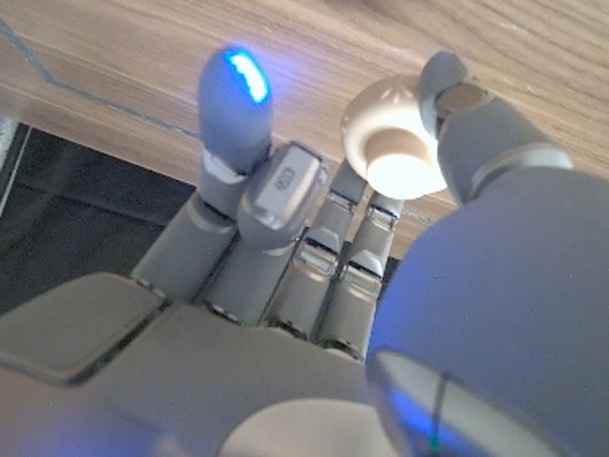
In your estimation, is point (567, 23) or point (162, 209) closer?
point (567, 23)

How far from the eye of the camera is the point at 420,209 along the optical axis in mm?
465

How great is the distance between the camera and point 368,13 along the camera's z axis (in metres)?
0.21

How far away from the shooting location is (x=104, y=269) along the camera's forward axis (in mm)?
696

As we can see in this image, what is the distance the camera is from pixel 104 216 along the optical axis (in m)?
0.71

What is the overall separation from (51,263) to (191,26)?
0.61 metres

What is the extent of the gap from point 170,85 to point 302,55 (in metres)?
0.17

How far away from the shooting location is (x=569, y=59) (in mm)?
198

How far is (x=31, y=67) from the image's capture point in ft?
1.40

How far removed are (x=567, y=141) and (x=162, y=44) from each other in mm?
321

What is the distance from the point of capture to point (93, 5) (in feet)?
0.94

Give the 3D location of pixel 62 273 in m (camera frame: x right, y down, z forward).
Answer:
(-0.465, 0.080, 0.688)

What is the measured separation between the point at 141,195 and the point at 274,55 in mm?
542

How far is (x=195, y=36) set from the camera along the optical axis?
0.925 ft

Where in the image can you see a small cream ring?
[396,140]

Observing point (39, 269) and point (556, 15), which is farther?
point (39, 269)

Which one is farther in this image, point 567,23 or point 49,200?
point 49,200

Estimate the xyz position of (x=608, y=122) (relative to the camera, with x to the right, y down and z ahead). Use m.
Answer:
(0.194, -0.062, 0.231)
